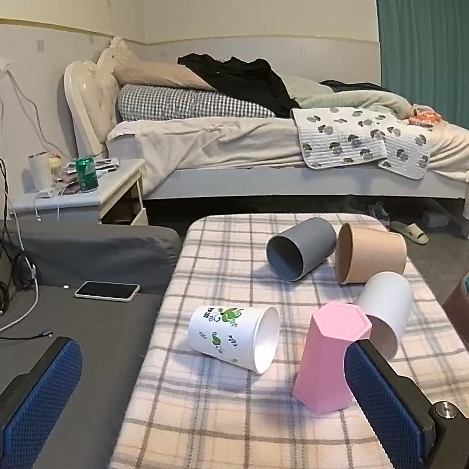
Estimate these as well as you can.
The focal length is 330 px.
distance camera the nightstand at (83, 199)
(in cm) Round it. 98 centimeters
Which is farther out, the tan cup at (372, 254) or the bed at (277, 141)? the bed
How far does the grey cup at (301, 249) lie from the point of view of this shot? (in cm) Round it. 43 centimeters
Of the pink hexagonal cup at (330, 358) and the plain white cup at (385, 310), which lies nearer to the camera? the pink hexagonal cup
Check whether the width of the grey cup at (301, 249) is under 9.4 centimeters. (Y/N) Y
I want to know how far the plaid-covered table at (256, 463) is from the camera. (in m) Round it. 0.23 meters
